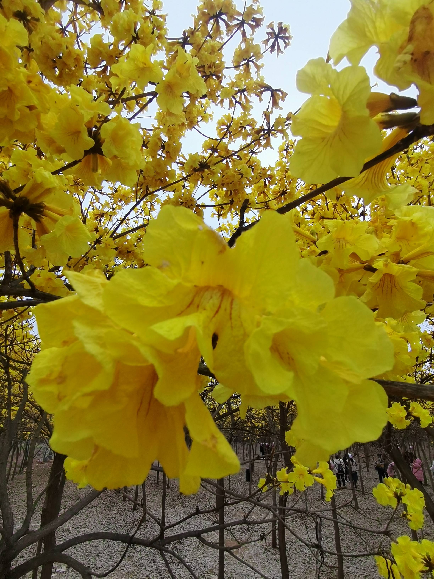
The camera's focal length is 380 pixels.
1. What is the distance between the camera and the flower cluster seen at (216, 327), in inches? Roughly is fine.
6 in, roughly.
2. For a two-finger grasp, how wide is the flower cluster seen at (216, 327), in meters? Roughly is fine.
Close to 0.15 m.
